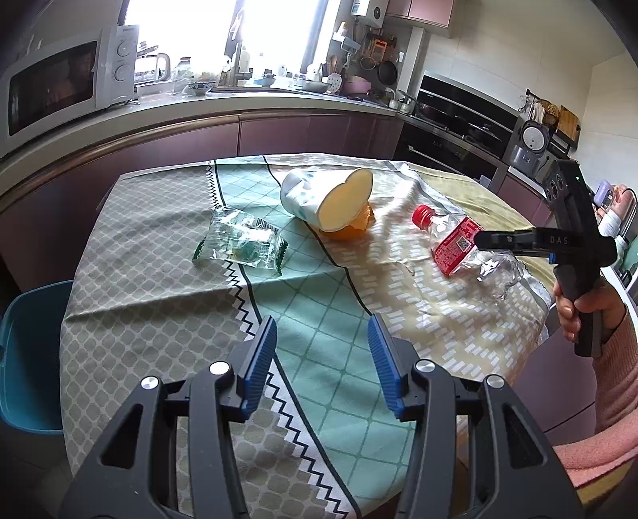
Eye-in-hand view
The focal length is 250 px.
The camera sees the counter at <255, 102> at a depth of 59.6cm.
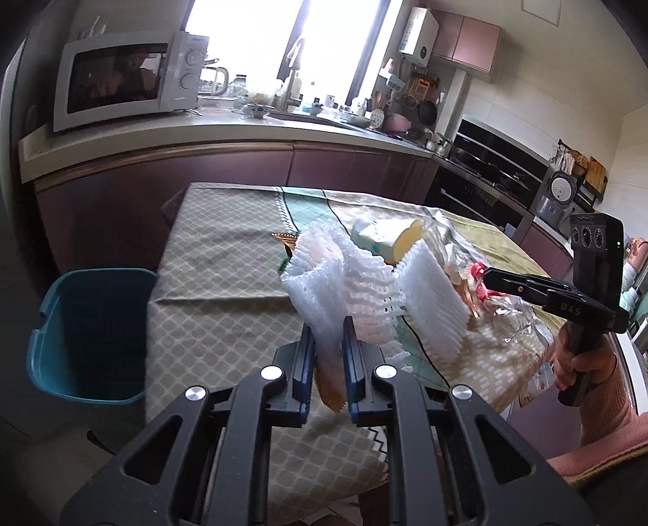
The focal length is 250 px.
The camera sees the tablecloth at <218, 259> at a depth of 24.4cm.
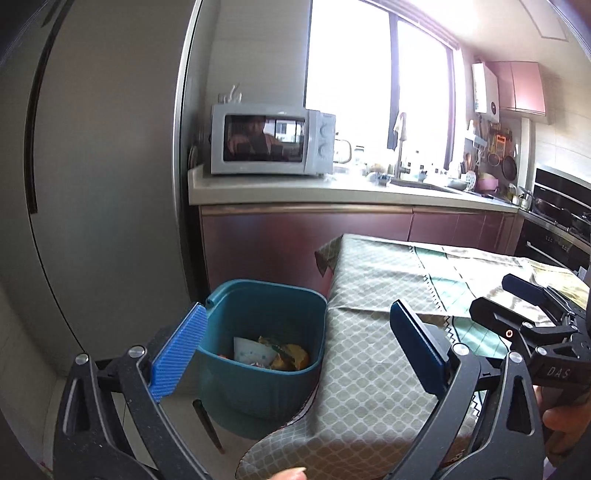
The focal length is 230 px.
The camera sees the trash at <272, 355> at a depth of 39.5cm.
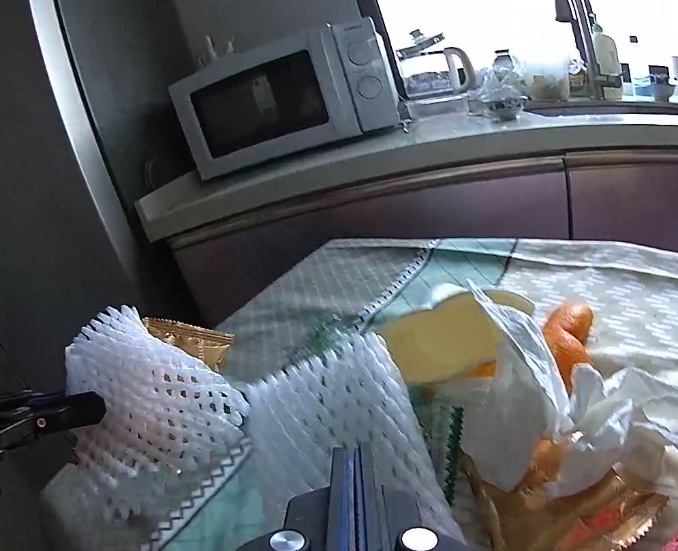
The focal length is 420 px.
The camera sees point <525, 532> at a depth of 13.5cm.
